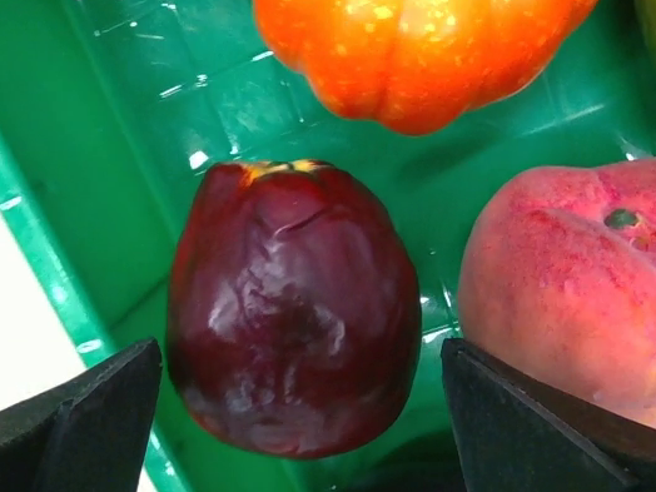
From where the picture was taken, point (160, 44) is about 0.18 meters away.
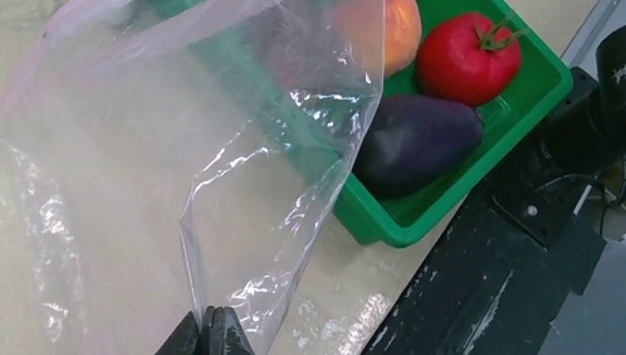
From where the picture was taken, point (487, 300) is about 0.45 meters away.
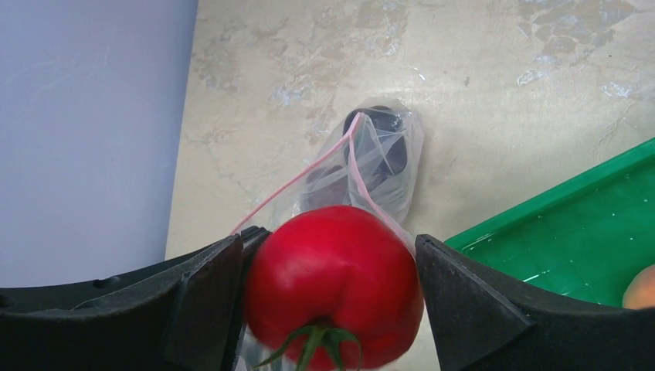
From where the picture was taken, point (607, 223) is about 0.32 meters away.
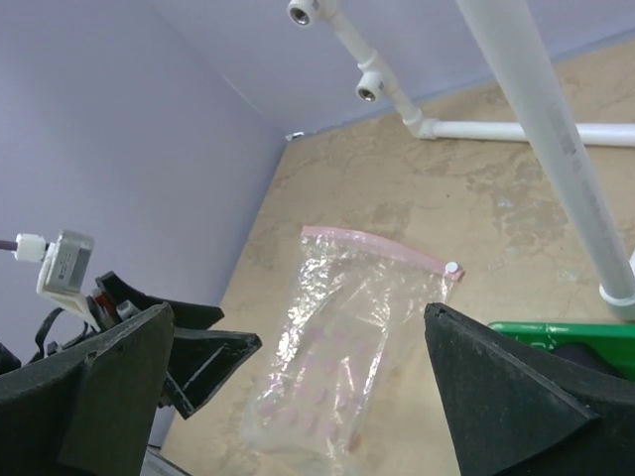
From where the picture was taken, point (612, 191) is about 0.49 meters away.
